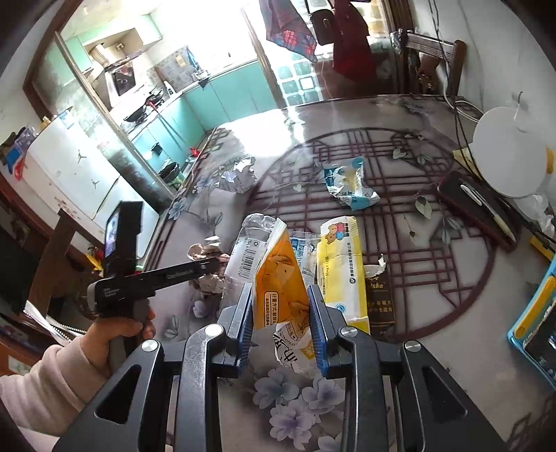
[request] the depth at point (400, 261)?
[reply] Looks like 0.239 m.
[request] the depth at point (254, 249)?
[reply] Looks like 0.248 m.
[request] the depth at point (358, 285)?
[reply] Looks like 0.195 m.
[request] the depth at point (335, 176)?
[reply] Looks like 0.338 m.
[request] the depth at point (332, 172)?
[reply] Looks like 0.346 m.
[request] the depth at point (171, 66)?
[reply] Looks like 2.133 m.
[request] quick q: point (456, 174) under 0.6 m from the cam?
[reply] yes
